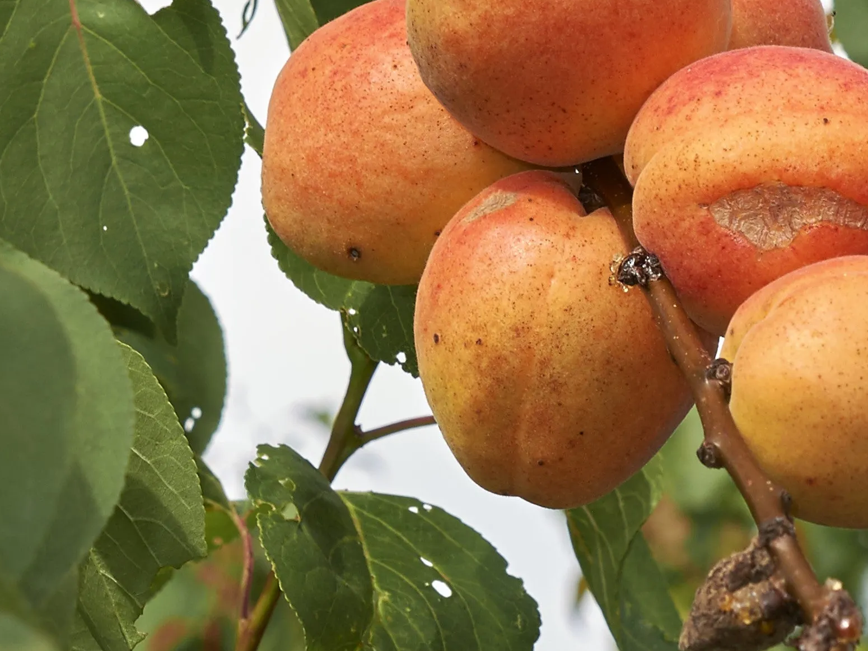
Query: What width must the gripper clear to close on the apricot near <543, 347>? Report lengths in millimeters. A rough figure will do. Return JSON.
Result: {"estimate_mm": 48}
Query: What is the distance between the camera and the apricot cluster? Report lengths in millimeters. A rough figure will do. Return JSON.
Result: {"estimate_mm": 388}
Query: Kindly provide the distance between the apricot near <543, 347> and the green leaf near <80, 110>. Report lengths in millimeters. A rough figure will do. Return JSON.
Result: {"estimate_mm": 111}
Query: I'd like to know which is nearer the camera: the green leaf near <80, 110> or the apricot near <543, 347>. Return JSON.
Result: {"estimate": "apricot"}
